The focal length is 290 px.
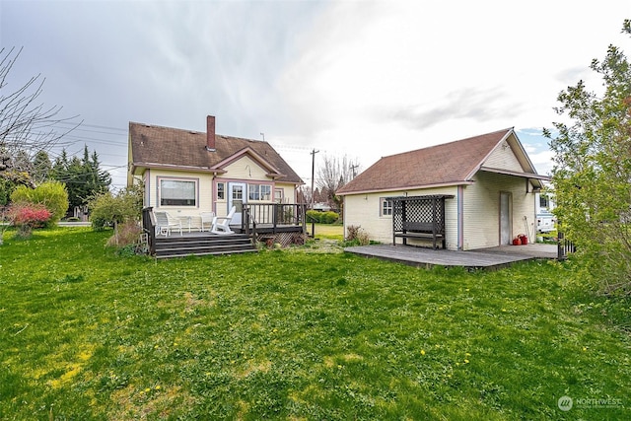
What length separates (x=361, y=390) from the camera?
8.14 feet

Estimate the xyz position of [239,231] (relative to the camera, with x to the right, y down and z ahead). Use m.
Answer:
(-3.18, 0.86, 12.15)

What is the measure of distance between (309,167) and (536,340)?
131 ft

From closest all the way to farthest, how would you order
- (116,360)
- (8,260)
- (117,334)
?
(116,360) → (117,334) → (8,260)

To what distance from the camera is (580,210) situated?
427cm

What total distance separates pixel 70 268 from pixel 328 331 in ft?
24.9

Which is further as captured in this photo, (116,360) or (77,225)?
(77,225)

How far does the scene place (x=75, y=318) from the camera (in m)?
4.20

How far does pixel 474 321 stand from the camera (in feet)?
13.0

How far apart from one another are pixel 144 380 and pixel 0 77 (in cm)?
300

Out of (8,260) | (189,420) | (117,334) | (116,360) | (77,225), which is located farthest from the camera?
(77,225)

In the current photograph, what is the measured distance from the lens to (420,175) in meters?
12.0

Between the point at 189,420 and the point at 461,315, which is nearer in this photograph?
the point at 189,420

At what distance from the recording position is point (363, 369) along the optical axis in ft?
9.23

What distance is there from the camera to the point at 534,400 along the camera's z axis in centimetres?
232

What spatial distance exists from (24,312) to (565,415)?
6.73 meters

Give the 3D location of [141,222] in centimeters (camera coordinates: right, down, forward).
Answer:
(-724, 49, 1216)

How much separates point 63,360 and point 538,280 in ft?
26.5

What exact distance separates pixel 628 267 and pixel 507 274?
2.87m

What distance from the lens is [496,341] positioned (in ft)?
11.1

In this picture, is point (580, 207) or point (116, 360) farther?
point (580, 207)

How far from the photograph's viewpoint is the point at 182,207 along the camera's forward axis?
1263 cm

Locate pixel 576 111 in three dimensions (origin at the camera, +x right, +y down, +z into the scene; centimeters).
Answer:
(414, -157, 464)
